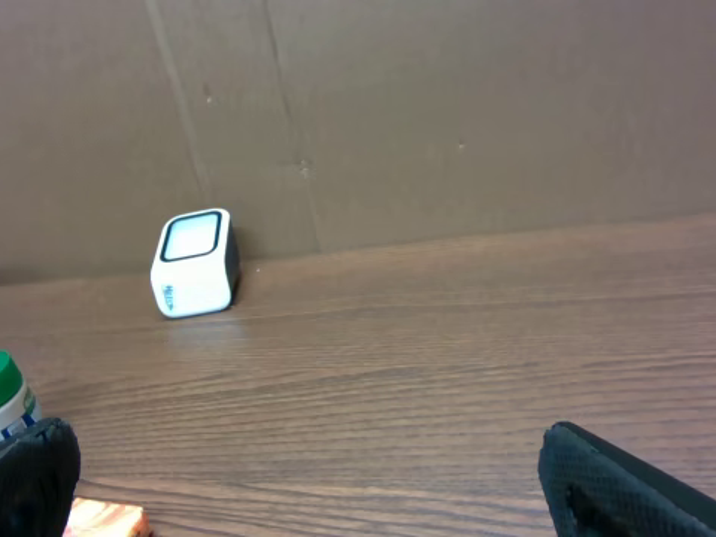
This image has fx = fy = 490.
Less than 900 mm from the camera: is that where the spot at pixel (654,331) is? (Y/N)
Y.
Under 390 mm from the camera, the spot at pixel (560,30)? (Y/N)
N.
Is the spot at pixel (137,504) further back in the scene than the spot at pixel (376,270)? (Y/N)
N.
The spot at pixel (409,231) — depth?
Depth: 634 mm.
